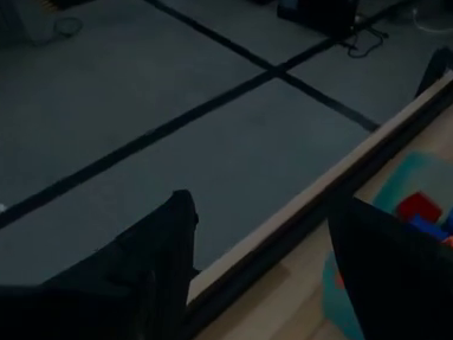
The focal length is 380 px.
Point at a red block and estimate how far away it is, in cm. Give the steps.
Pixel: (418, 205)
Edge pixels: (398, 206), (439, 208)
Size in pixels = √((439 − 398)² + (208 − 206)²) = 41 px
Real size ≈ 4.0 cm
Distance from the camera = focal length × real size / size in pixels = 380 × 4.0 / 41 = 37.1 cm
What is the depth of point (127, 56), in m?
2.243
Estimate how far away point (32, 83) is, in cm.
202.3
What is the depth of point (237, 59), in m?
2.228
